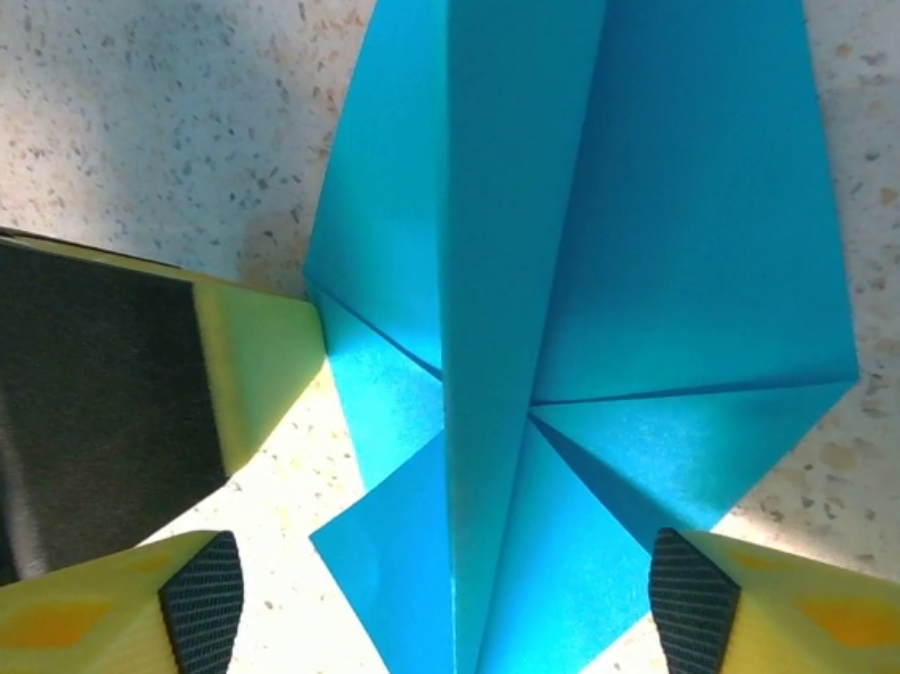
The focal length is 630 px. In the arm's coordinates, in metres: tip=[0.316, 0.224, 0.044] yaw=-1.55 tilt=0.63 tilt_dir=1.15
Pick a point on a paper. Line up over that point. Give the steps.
Paper: at (579, 276)
Going straight down, the gripper lands at: (522, 494)
Offset right in the image ≈ 0.008 m
Offset up in the image ≈ 0.040 m
Image right, in the arm's axes = (cos(yaw), sin(yaw)) = (cos(-1.55), sin(-1.55)) = (0.021, -1.000)
Image up, in the arm's axes = (-sin(yaw), cos(yaw)) = (1.000, 0.021)
Move = offset right × image right + offset up × image up = 0.008 × (0.021, -1.000) + 0.040 × (1.000, 0.021) = (0.040, -0.007) m
Target = tip + move = (0.316, 0.224) + (0.040, -0.007) = (0.356, 0.217) m
Length of the move = √(0.040² + (-0.007)²) = 0.041 m
Already lined up (within 0.02 m)? 0.041 ≥ 0.02, so no
